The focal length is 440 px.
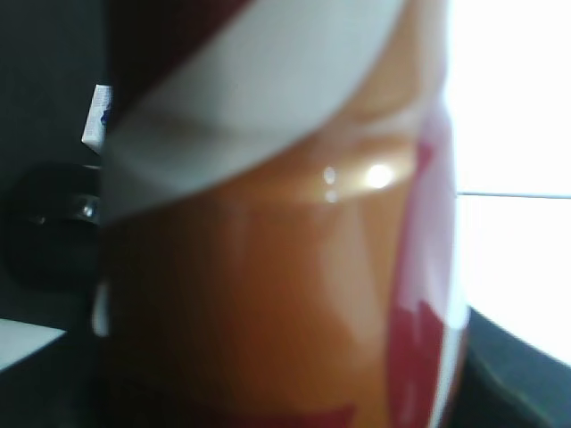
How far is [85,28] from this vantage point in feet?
1.045

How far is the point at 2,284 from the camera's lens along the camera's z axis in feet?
0.955
